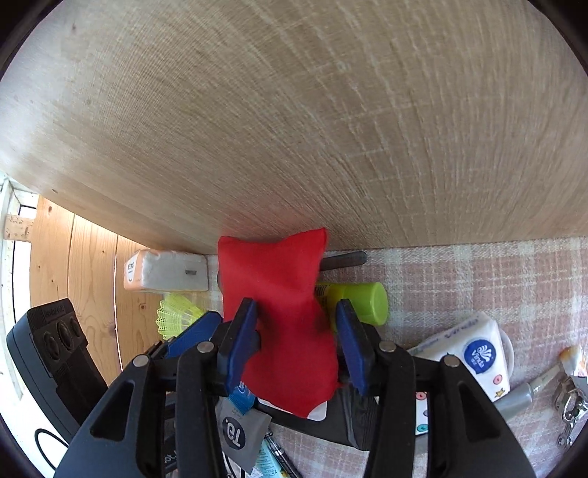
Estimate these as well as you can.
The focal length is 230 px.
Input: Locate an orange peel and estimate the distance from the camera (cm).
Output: no orange peel in this image
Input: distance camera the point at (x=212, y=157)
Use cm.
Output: roughly 9.0 cm
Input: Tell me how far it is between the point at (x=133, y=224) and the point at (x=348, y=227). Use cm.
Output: roughly 22.3 cm
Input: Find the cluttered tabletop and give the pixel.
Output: (x=477, y=279)
